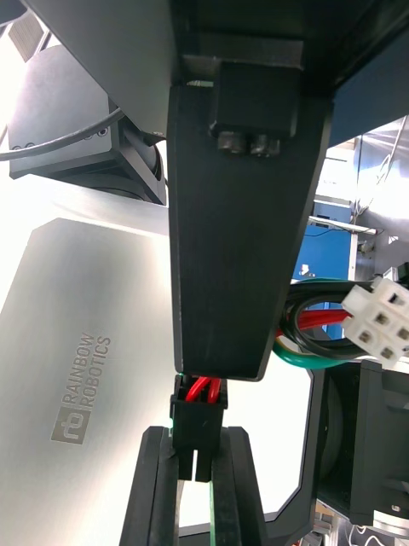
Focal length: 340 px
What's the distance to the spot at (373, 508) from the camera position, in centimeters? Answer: 27.4 cm
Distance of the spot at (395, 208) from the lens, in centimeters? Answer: 218.9 cm
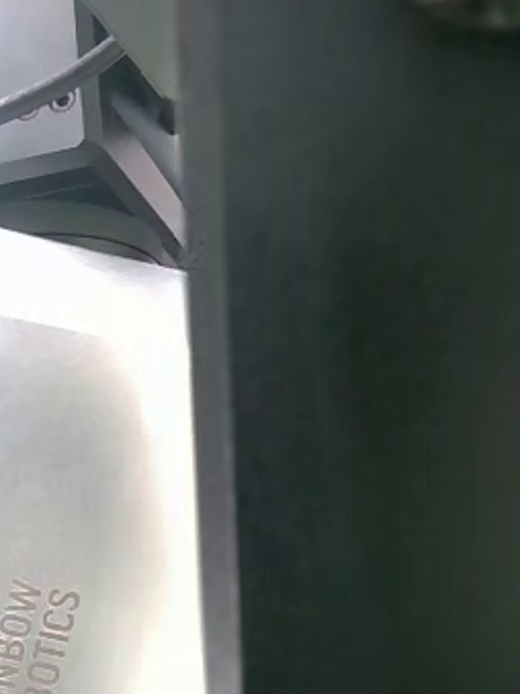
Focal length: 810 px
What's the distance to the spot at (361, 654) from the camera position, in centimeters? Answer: 3.8 cm
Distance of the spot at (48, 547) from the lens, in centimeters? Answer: 18.6 cm
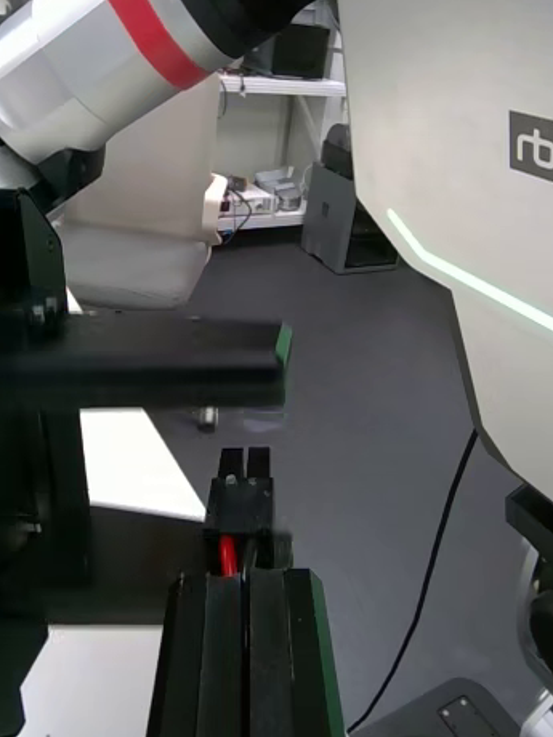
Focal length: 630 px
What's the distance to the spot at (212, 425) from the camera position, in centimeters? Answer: 216.3 cm
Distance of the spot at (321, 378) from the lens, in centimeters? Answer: 249.7 cm
